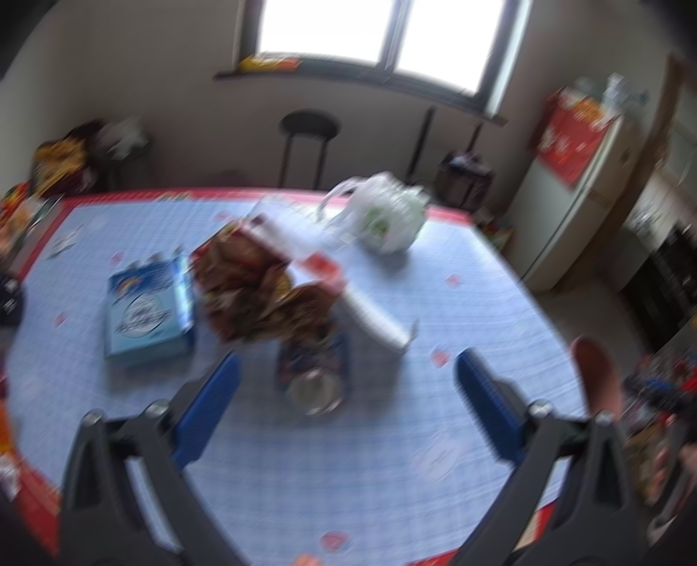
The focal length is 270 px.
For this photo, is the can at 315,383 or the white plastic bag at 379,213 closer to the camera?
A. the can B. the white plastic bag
A. the can
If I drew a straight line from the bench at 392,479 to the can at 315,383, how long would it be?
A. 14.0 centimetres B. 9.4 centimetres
A. 14.0 centimetres
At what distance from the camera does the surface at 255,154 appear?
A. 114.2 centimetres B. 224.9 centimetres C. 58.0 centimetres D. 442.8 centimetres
A. 114.2 centimetres
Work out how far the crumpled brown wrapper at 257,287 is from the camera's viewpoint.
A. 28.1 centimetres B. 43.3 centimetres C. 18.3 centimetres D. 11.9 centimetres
A. 28.1 centimetres
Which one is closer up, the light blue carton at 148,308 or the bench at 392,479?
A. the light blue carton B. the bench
B. the bench
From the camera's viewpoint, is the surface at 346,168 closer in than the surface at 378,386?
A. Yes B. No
B. No
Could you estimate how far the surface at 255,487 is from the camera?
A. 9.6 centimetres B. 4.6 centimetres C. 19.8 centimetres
C. 19.8 centimetres
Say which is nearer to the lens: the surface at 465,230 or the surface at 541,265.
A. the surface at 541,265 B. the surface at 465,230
B. the surface at 465,230
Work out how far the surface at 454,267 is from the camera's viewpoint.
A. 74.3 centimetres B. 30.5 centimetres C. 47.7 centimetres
C. 47.7 centimetres
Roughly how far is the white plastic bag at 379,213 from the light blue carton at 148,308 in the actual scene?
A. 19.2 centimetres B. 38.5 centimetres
B. 38.5 centimetres
